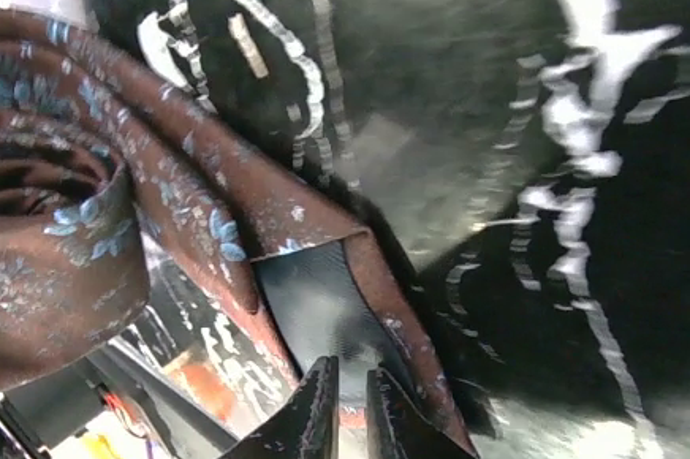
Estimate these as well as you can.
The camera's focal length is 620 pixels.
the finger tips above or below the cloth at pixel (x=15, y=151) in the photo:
below
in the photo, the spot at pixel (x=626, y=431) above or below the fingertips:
below
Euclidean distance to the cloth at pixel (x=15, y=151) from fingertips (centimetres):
10
